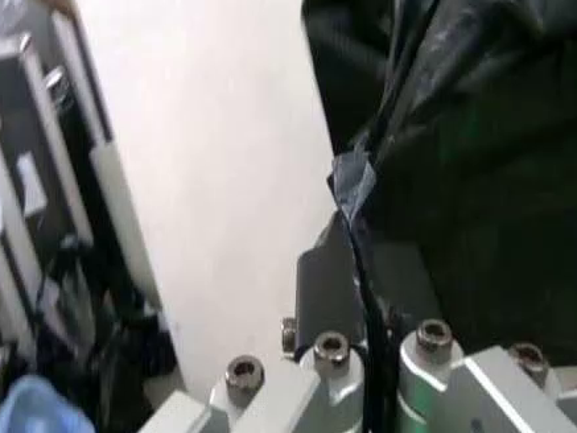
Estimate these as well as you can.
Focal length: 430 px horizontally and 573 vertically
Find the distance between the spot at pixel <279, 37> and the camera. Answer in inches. 17.3 inches
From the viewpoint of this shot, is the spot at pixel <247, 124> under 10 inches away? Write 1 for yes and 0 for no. 0
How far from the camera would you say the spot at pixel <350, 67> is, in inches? 14.1 inches
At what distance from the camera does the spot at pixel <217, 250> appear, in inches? 23.5 inches
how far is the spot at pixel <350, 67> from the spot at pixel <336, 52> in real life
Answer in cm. 1.6 centimetres
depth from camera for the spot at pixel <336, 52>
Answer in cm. 35.9 centimetres
